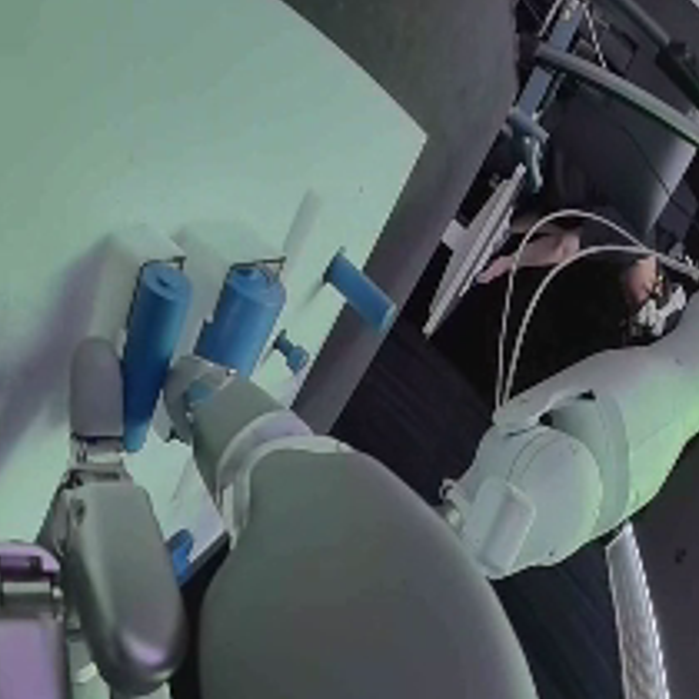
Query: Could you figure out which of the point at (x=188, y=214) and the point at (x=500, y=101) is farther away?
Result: point at (x=500, y=101)
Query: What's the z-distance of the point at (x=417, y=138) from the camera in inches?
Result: 12.5
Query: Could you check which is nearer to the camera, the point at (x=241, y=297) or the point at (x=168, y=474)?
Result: point at (x=241, y=297)
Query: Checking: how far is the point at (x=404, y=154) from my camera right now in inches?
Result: 12.1
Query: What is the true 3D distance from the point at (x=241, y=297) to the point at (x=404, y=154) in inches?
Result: 8.1
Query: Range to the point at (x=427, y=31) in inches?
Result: 9.6
